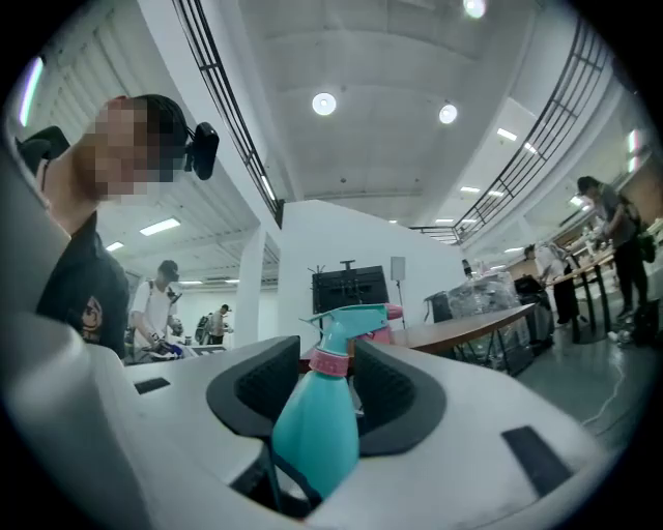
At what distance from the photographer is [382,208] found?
211.50 inches

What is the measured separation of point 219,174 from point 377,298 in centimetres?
259.3

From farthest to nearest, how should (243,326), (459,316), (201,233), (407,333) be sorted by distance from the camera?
(201,233), (243,326), (459,316), (407,333)

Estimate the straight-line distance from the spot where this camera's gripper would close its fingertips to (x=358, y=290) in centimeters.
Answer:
217.9

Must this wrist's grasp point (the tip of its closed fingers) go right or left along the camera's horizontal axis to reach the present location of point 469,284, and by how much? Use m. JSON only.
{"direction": "right", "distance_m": 1.282}

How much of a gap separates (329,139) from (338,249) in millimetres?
2904

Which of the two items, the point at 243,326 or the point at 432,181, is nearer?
the point at 243,326

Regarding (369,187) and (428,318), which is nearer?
(428,318)

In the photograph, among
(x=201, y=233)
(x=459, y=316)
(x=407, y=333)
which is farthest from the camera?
(x=201, y=233)

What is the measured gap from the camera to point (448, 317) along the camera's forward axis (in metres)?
1.53

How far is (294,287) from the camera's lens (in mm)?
2484

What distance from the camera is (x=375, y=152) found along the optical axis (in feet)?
11.74

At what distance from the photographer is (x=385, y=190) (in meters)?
4.68

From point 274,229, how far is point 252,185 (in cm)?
87.9

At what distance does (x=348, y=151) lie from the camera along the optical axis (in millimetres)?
3590

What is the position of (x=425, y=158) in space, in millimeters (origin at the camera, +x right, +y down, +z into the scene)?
(2764, -2951, 3554)

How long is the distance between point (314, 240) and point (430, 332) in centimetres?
241.3

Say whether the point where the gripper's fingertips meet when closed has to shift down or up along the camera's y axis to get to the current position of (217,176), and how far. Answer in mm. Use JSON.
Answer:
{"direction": "up", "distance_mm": 1061}

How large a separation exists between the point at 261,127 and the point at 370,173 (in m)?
3.12

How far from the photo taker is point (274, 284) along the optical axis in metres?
4.62

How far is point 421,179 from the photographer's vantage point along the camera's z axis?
4165 millimetres

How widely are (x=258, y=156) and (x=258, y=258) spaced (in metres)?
1.86

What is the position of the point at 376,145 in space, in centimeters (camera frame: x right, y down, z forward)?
(125.0, -302.6, 339.7)

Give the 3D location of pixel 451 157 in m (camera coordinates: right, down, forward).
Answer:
(3.483, -2.965, 3.254)

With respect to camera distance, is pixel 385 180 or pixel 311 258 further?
pixel 385 180

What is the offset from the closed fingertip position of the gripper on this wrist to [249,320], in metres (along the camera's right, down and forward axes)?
(-1.010, 0.697, 1.717)

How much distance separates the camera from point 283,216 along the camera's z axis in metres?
3.05
